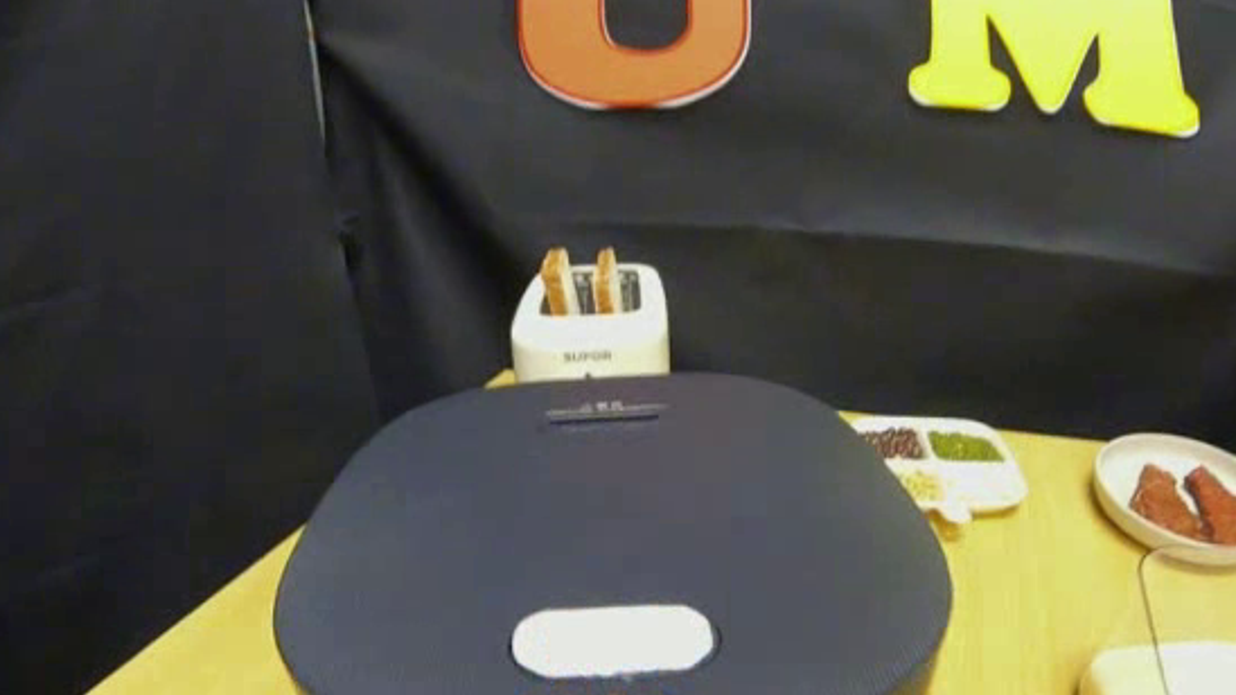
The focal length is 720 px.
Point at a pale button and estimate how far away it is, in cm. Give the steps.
Pixel: (610, 641)
Edges: (510, 647), (713, 639)
Span in pixels = √((713 - 510)² + (647 - 639)²) = 203 px
True span ≈ 5.2 cm
Depth = focal length × true span / span in pixels = 720 × 5.2 / 203 = 18.4 cm
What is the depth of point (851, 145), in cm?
67.7
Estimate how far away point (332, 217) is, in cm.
86.3
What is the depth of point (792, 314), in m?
0.770
